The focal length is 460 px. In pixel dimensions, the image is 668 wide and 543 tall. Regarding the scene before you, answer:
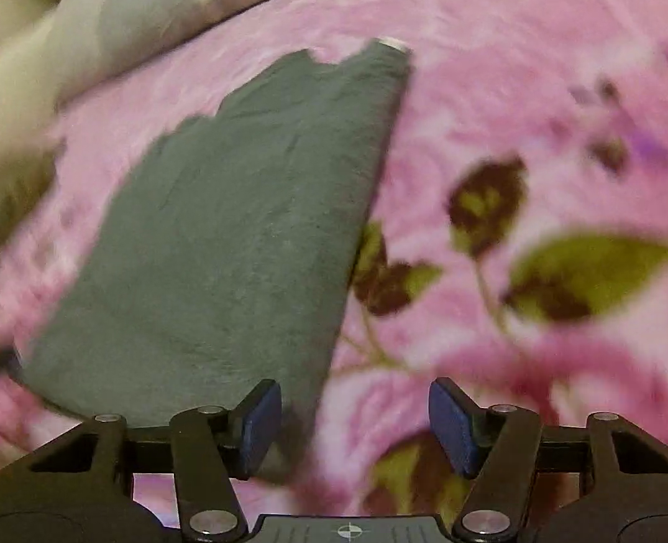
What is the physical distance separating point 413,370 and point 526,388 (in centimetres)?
4.6

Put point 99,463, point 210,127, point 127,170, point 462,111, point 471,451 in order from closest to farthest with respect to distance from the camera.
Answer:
point 99,463, point 471,451, point 462,111, point 210,127, point 127,170

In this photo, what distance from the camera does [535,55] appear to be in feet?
0.91

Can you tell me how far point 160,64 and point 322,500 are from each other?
81.9cm

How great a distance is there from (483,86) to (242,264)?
0.629 ft

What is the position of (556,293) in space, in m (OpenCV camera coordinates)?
(0.088, 0.008, 0.171)

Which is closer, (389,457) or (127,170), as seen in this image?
(389,457)

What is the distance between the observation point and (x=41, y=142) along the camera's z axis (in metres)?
0.95

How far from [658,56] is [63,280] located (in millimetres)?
523

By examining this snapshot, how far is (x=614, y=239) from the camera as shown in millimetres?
171

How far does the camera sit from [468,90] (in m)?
0.28

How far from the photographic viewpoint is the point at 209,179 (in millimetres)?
317

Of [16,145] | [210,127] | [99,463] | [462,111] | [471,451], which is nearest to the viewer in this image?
[99,463]

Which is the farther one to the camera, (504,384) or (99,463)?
(504,384)

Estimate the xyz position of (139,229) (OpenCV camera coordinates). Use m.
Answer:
(-0.145, -0.031, 0.327)

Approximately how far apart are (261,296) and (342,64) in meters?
0.22

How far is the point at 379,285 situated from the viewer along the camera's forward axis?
21.7cm

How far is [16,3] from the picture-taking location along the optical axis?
3.326 feet

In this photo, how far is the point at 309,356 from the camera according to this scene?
0.658 feet

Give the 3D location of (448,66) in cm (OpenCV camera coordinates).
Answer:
(8.4, -15.2, 31.5)

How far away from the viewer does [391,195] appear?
25.1cm

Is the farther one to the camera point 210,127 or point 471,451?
point 210,127

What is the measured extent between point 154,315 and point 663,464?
10.05 inches
